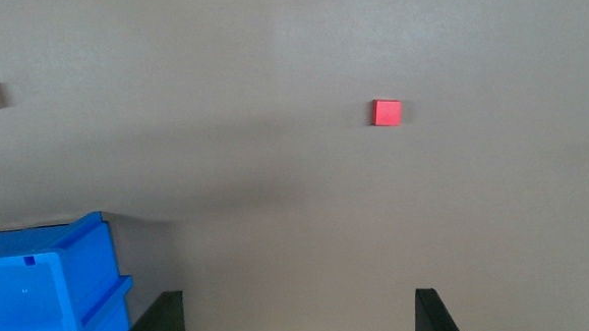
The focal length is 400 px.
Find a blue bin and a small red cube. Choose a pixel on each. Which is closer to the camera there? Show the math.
Blue bin: at (62, 288), depth ~ 48.7 cm
Small red cube: at (388, 110), depth ~ 57.3 cm
Comparison: 48.7 < 57.3
Closer: blue bin
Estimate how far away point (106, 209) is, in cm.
62.6
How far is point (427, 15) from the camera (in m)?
0.58
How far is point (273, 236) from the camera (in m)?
0.64
